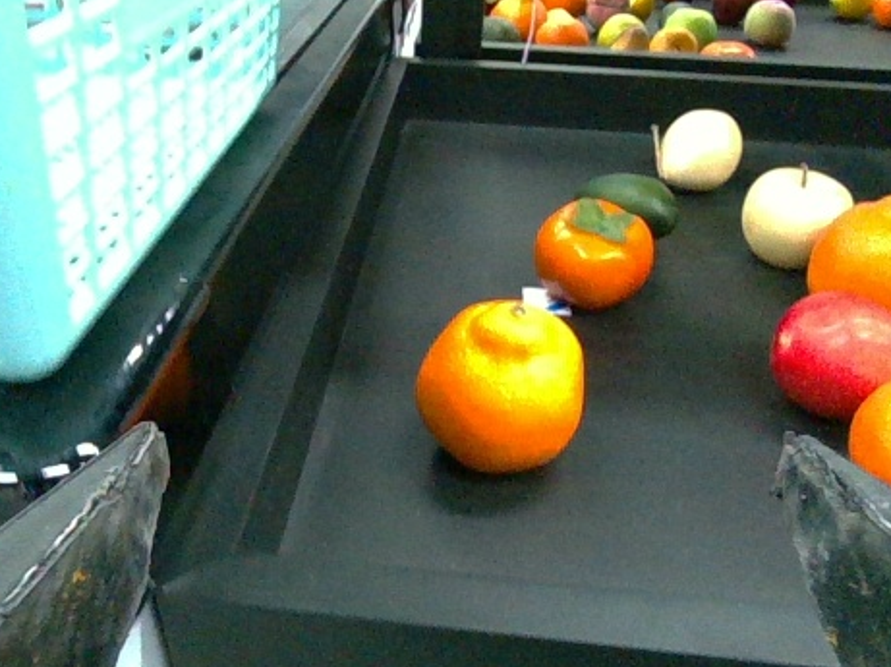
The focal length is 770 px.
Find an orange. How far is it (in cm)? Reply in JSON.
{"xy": [501, 383], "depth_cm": 41.8}
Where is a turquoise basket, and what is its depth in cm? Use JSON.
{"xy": [20, 76], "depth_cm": 19.1}
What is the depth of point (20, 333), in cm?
22.2
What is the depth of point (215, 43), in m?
0.352
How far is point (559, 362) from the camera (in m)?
0.429
